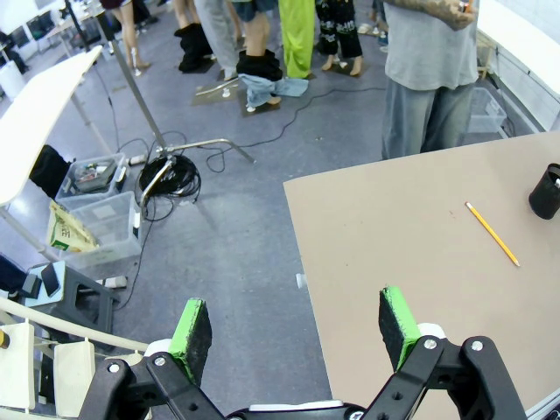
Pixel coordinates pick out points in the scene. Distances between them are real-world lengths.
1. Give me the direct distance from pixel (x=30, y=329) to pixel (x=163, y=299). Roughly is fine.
0.8 m
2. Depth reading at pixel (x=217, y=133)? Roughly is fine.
2.2 m
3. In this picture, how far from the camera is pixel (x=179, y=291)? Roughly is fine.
1.5 m
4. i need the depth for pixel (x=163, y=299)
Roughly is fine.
1.5 m
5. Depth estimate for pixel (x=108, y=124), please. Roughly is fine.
2.5 m
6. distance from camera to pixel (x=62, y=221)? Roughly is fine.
1.5 m
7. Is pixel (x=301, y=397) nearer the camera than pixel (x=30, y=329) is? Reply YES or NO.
NO
